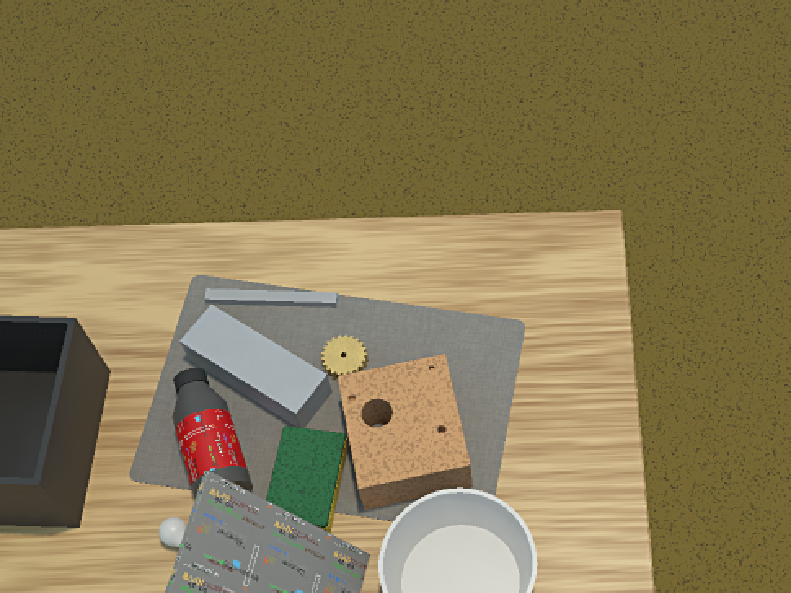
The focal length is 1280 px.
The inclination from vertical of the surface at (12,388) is 90°.
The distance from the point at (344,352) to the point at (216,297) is 14.3 cm.
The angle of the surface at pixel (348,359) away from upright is 87°.
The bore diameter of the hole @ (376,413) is 2.8 cm.
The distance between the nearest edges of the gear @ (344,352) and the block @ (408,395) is 1.8 cm.
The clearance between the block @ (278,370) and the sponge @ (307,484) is 0.8 cm.
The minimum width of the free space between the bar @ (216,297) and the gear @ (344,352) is 3.8 cm.
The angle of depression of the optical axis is 61°.
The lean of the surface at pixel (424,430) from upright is 90°.
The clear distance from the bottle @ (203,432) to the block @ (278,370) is 0.8 cm.
